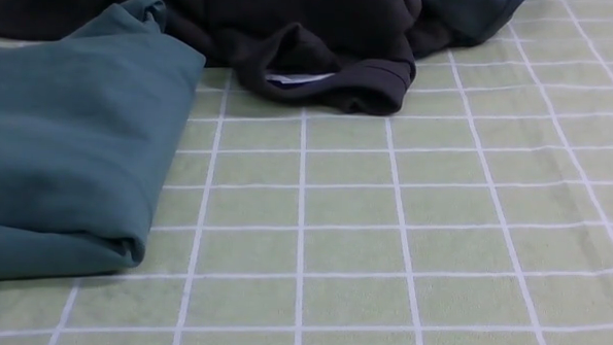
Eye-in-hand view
From the look of it, pixel (448,48) is 662 mm from the camera.
The range from the camera to pixel (396,203) is 474 mm.
The vector from pixel (396,203) to pixel (162,131) has a length of 135 mm.
Seen from the camera, pixel (428,142) lies at a depth of 535 mm.
As for pixel (609,0) and pixel (236,61), the farther away is pixel (609,0).
Going straight from pixel (448,48) to pixel (609,0) covers 167 mm.
